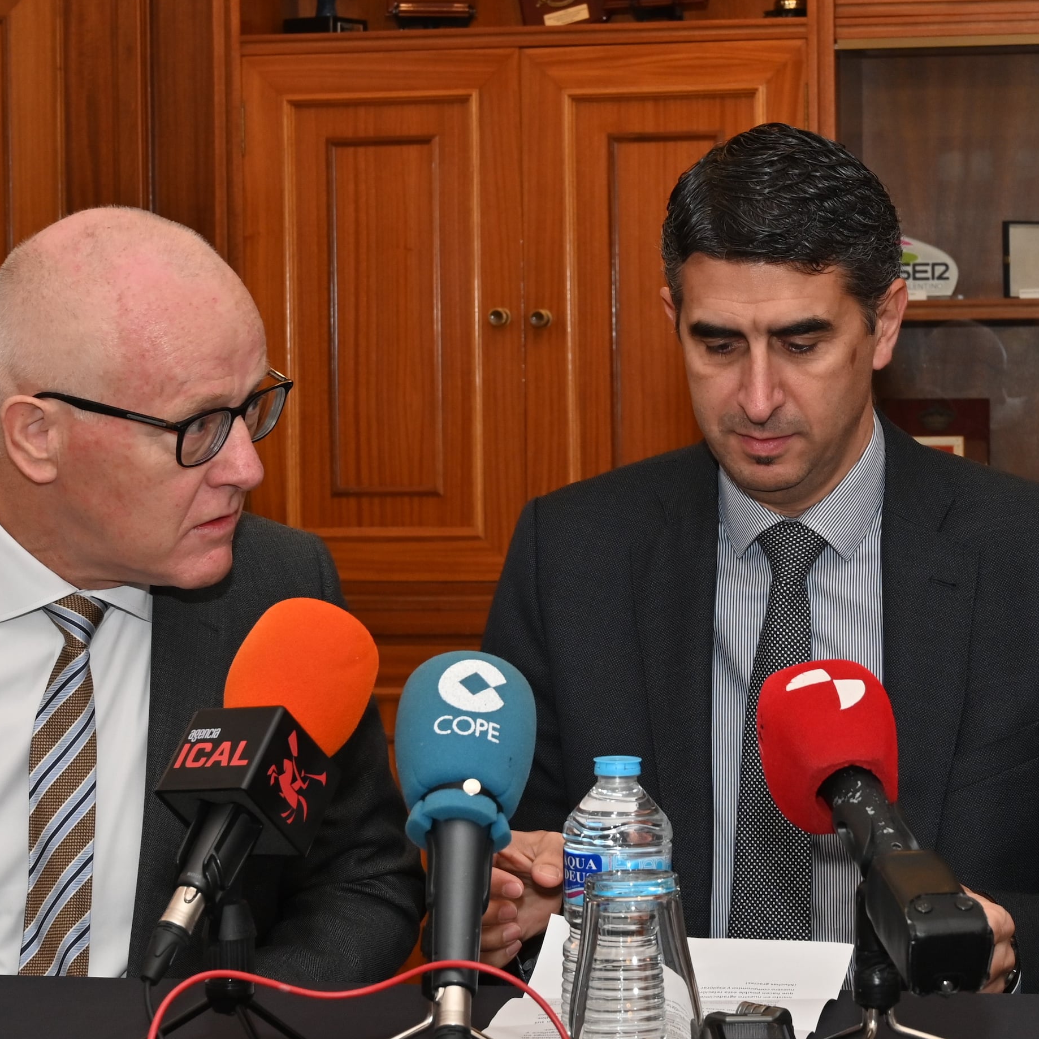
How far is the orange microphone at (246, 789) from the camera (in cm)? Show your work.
Edges: (353, 614), (144, 979)
Physical size across the view ≈ 24.9 cm
Apparent size = √((353 - 144)² + (979 - 614)²) = 421 px
Focal length ≈ 2320 px
Depth = focal length · physical size / apparent size = 2320 · 24.9 / 421 = 137.2 cm
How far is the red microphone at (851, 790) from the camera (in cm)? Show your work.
Edges: (794, 664), (936, 990)
Physical size across the view ≈ 22.1 cm
Apparent size = √((936 - 794)² + (990 - 664)²) = 356 px
Depth = focal length · physical size / apparent size = 2320 · 22.1 / 356 = 144.0 cm
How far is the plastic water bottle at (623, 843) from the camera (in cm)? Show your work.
Edges: (638, 757), (569, 923)
Physical size across the view ≈ 11.2 cm
Apparent size = √((638 - 569)² + (923 - 757)²) = 180 px
Depth = focal length · physical size / apparent size = 2320 · 11.2 / 180 = 144.4 cm
